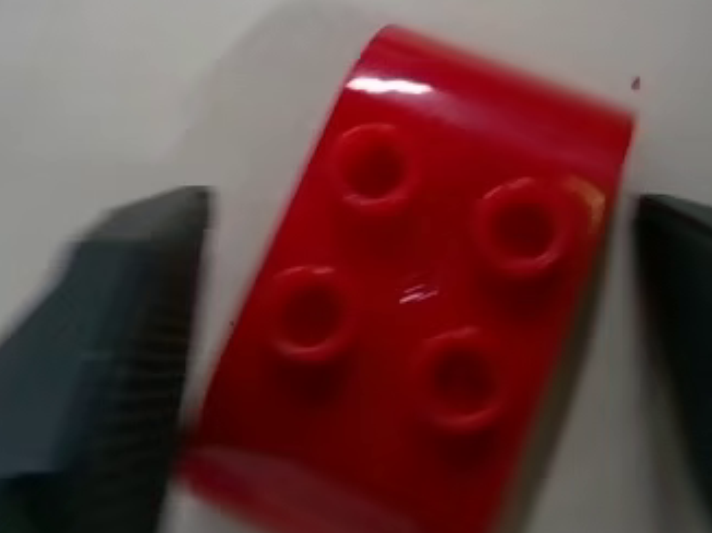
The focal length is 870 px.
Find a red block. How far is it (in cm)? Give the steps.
Position in the image: (416, 306)
Endpoints: (261, 261), (555, 373)
Apparent size = √((555 - 261)² + (373 - 261)²) = 315 px
True size ≈ 3.2 cm
Depth = focal length · true size / apparent size = 870 · 3.2 / 315 = 8.8 cm
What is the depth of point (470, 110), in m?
0.093
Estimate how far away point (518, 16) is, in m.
0.108
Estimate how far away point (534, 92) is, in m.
0.096
